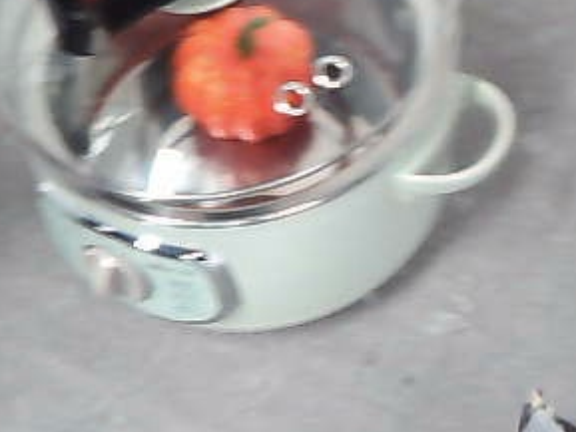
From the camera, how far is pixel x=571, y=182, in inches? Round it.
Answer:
about 23 in
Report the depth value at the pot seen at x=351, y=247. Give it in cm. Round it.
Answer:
about 46 cm
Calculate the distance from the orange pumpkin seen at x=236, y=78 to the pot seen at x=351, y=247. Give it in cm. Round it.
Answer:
about 12 cm
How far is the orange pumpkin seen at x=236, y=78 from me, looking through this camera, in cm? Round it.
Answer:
about 51 cm
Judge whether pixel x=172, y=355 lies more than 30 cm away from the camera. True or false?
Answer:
true
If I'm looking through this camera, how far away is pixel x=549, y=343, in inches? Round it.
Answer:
about 21 in
